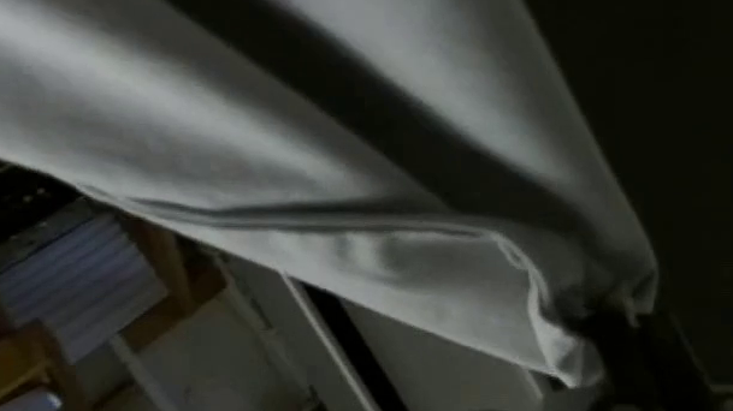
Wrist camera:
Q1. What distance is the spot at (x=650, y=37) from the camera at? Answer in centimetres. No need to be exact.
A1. 86 cm

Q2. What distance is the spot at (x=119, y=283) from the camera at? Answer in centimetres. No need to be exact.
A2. 223 cm

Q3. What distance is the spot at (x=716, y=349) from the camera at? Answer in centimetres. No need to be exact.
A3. 84 cm

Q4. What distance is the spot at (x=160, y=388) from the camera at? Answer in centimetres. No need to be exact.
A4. 231 cm

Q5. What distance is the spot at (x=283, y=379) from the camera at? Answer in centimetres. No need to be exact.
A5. 248 cm

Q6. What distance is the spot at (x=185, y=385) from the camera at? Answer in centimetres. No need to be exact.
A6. 234 cm

